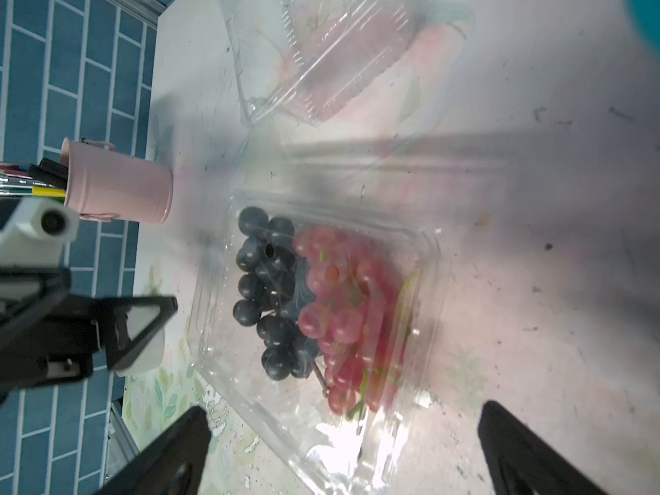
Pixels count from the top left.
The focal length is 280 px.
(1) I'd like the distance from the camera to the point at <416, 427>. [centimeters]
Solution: 16.9
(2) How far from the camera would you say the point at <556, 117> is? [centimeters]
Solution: 13.7
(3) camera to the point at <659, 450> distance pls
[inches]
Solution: 4.2
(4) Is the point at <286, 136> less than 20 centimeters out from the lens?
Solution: No.
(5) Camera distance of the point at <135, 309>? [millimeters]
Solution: 235
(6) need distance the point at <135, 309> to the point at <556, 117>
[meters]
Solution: 0.311
